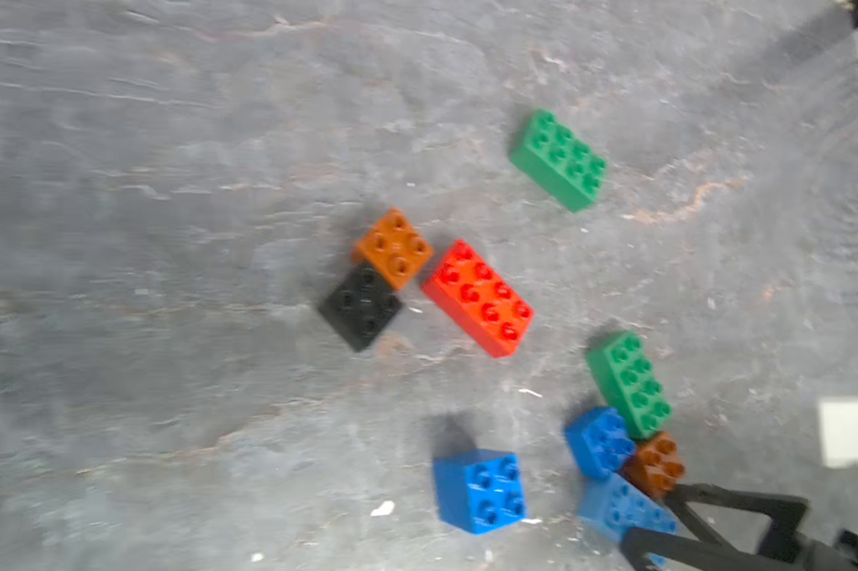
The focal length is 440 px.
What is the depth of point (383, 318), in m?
0.228
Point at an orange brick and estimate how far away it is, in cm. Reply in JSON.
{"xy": [393, 248], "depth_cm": 23.5}
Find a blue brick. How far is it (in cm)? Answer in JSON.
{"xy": [477, 479], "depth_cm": 21.7}
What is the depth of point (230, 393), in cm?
21.1
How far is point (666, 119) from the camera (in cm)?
37.9
